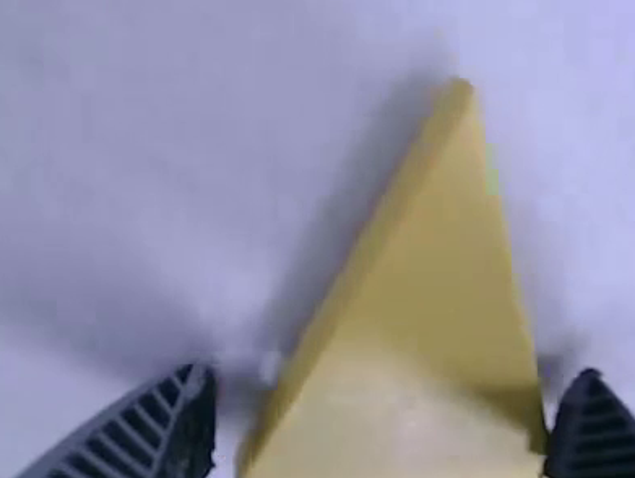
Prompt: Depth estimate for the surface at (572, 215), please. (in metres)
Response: about 0.119m

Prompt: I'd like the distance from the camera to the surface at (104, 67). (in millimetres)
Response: about 104mm

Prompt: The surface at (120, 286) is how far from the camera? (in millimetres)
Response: about 119mm

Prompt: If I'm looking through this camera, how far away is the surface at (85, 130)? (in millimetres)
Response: about 108mm

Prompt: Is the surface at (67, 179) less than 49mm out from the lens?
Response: no

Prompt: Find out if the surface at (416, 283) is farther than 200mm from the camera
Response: no

